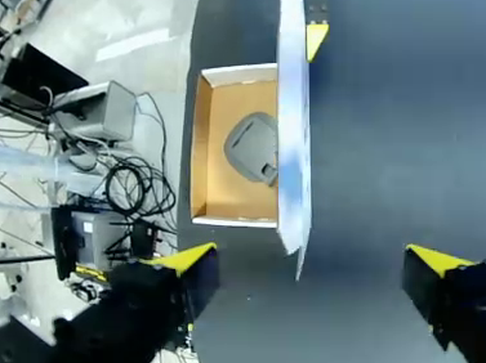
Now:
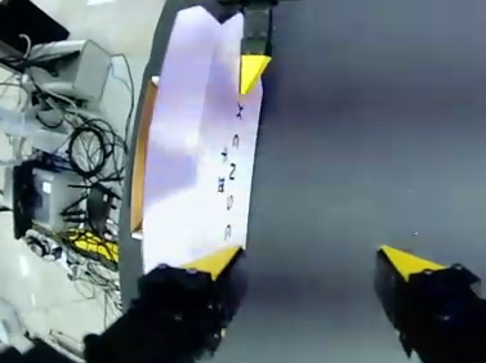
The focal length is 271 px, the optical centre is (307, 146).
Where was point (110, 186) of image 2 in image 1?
[153, 219]
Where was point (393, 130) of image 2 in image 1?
[431, 91]
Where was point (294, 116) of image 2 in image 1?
[341, 91]
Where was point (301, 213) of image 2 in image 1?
[365, 178]
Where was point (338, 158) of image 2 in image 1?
[389, 122]
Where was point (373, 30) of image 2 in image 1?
[391, 10]
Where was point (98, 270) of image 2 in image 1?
hidden
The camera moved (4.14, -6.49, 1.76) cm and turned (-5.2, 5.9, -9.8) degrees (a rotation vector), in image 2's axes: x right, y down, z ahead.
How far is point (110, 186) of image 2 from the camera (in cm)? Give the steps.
Same point in image 1: (153, 219)
Lens distortion: too large to triangulate
Estimated depth ≈ 88.6 cm
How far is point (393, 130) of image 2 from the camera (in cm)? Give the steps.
Same point in image 1: (431, 91)
Lens distortion: too large to triangulate
Estimated depth ≈ 36.0 cm
